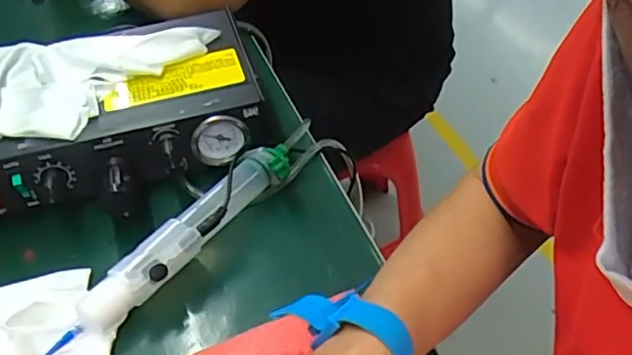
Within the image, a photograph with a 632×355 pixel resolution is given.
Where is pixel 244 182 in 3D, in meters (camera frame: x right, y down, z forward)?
(-0.051, 0.004, 0.435)

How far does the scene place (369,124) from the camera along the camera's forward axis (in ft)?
2.988

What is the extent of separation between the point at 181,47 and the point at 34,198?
0.160 metres

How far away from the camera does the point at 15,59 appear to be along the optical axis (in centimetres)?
48.4

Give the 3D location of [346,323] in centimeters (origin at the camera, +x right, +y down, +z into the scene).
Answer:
(1.6, 7.3, 29.9)

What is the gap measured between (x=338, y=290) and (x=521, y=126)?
150mm

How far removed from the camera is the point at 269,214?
1.461 ft

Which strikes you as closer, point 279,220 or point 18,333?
point 18,333

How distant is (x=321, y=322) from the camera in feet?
1.014

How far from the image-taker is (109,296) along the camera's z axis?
1.199 feet

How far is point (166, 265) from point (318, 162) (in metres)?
0.154

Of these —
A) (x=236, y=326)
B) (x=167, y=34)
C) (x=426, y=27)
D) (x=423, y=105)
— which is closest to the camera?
(x=236, y=326)

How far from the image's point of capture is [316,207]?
448 millimetres

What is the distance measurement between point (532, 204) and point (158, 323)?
252 mm

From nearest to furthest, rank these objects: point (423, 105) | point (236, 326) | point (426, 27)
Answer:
point (236, 326), point (426, 27), point (423, 105)

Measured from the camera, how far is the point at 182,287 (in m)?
0.412

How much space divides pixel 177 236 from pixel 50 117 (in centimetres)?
13.7

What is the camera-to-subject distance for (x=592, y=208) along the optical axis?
0.955 feet

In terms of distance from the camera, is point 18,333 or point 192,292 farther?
point 192,292

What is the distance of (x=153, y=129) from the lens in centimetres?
43.3

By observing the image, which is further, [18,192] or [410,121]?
[410,121]

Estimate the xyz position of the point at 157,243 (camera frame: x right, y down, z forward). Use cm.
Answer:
(-10.0, 4.2, 38.1)
